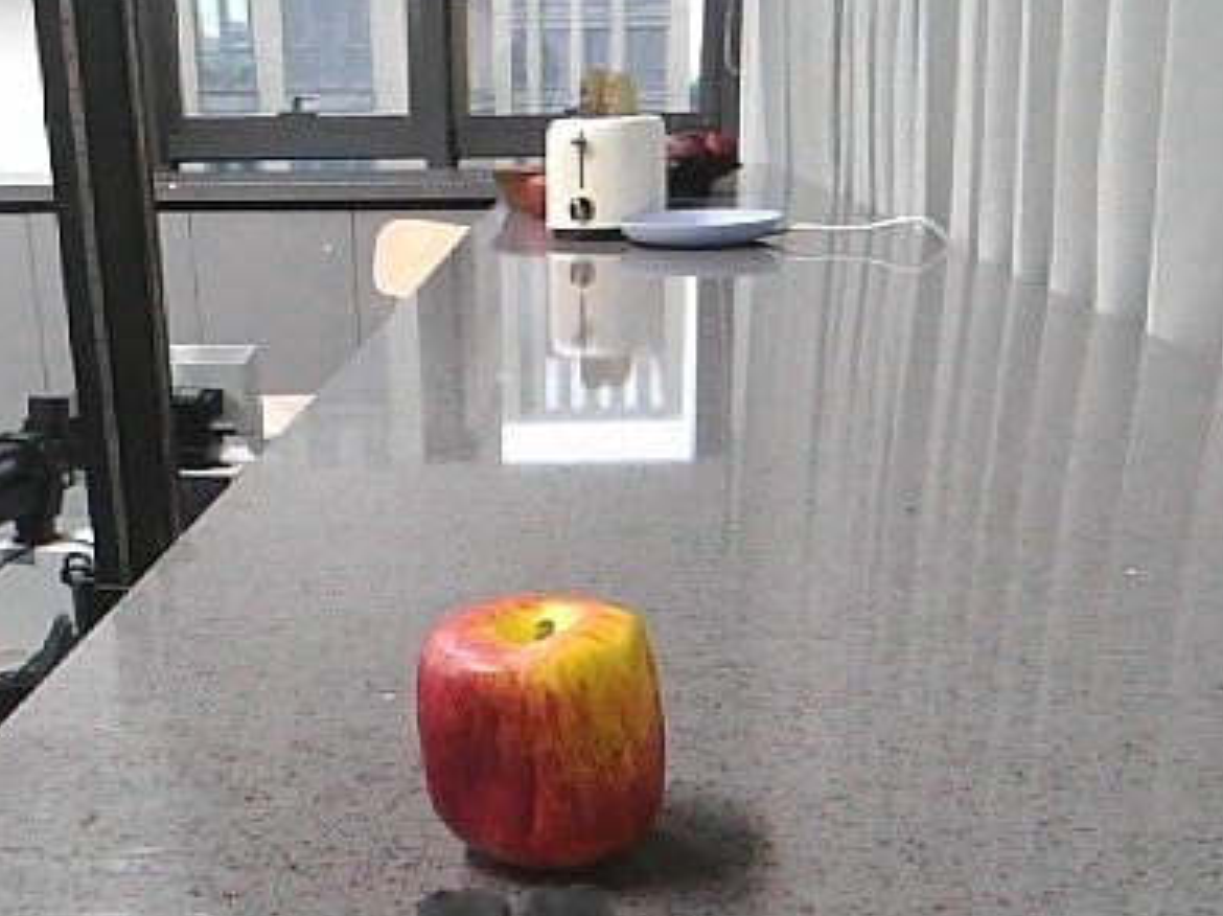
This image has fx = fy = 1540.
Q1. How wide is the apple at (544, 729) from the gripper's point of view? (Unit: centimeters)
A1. 6.3 cm

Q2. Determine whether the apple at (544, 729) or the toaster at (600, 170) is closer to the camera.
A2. the apple

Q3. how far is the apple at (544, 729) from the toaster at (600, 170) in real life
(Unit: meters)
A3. 1.901 m

